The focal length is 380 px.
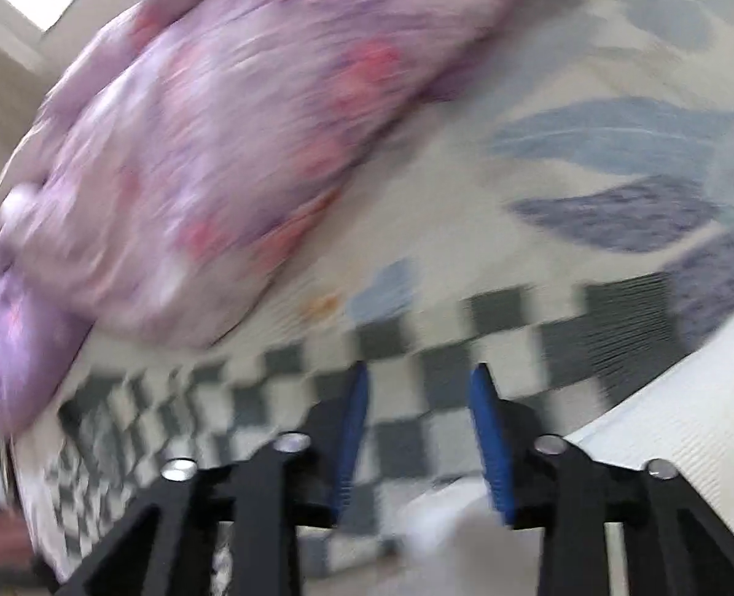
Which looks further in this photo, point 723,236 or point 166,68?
point 166,68

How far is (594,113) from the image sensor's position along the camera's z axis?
0.923 feet

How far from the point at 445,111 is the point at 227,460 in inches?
16.71

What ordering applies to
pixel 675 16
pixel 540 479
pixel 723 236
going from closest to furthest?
pixel 540 479 < pixel 723 236 < pixel 675 16

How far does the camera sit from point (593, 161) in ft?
0.896

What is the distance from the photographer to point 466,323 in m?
0.284

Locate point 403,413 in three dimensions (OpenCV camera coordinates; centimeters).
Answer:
(2.7, 9.1, 28.6)

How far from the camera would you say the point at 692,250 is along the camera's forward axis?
0.712 feet

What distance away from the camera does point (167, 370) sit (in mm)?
383

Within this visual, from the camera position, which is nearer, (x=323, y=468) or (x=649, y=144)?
(x=323, y=468)

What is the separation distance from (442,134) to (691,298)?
27.4 cm

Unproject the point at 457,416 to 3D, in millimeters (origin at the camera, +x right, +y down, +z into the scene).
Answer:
(66, 89, 267)

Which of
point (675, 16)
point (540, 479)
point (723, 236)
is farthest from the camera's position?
point (675, 16)

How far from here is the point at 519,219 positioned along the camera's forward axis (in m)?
0.290

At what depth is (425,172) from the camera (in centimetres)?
34.0

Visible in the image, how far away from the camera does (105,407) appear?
461 millimetres

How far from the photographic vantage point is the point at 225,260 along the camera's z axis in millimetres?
353

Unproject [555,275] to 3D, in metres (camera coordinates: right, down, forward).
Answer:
(0.144, -0.016, 0.263)

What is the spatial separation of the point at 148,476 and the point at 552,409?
1.558ft

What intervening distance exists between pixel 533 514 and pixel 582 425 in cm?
20.6

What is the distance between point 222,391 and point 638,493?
15.03 inches

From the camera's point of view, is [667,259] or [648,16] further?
[648,16]

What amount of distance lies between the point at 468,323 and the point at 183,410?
0.333 meters
